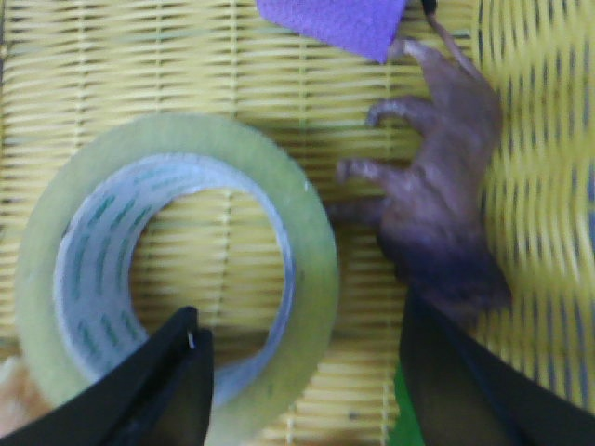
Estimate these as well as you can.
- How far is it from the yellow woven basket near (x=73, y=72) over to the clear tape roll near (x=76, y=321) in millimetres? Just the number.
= 121
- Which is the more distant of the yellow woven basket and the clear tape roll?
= yellow woven basket
